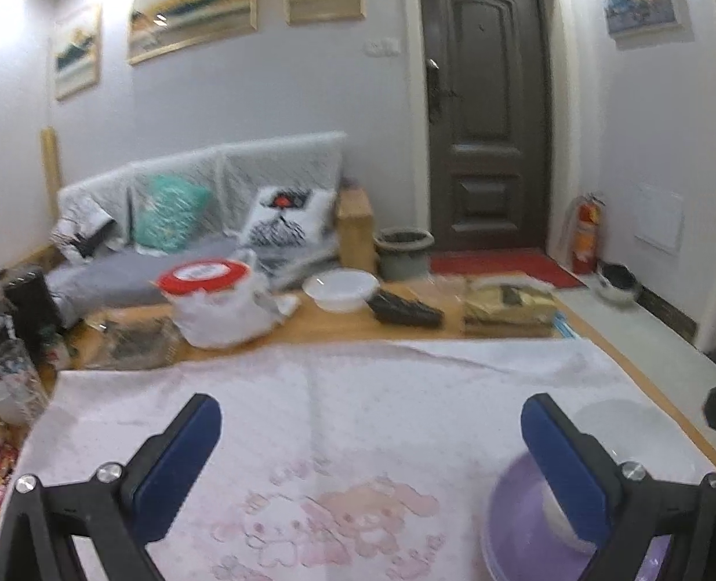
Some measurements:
**Where in the image do you see a purple plate, and how far from the camera (in m)?**
(524, 538), 0.2 metres

